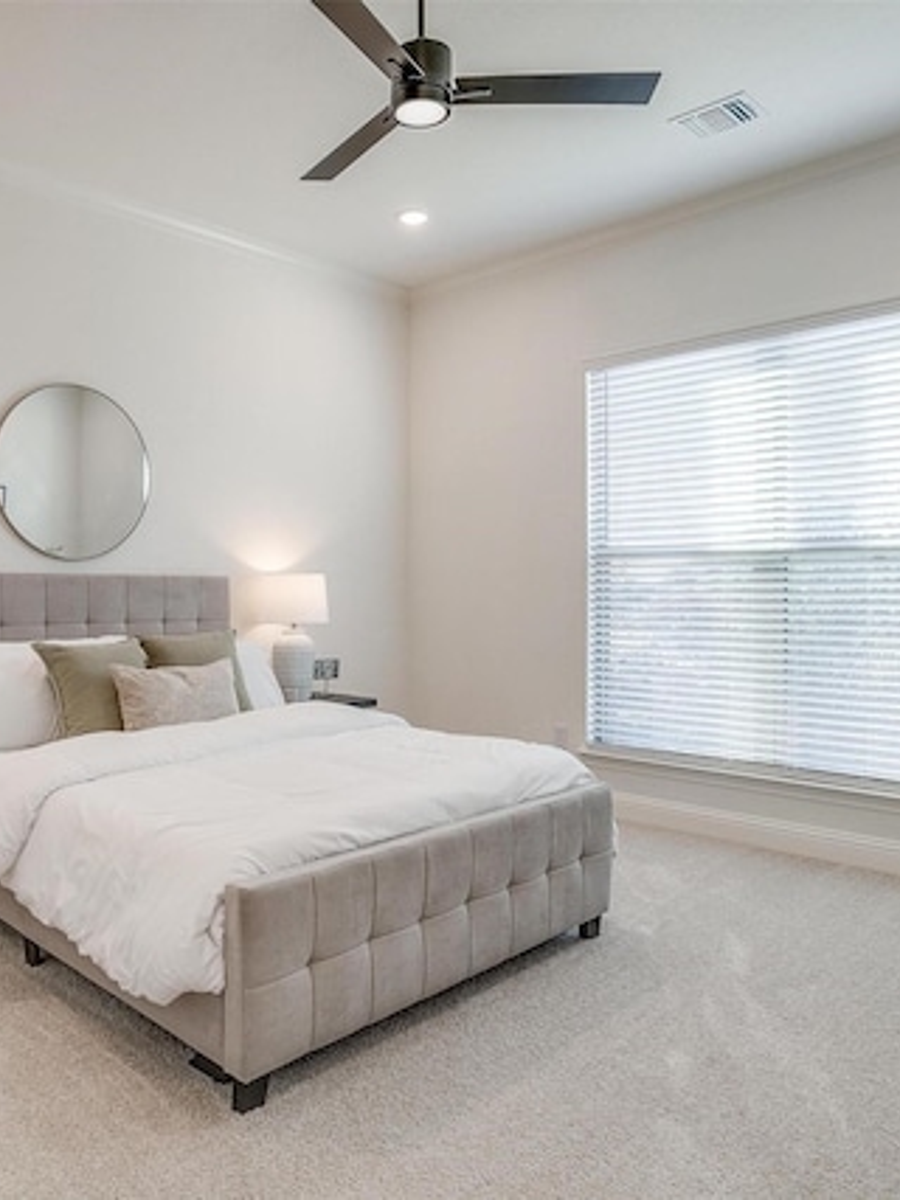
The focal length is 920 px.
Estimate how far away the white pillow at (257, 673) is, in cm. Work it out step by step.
Endpoints: (248, 637), (265, 709)
Actual size ≈ 33.8 cm
Size in the image = √((265 − 248)² + (709 − 637)²) = 74 px
Distance from the camera = focal length × actual size / size in the image = 920 × 33.8 / 74 = 420.2 cm
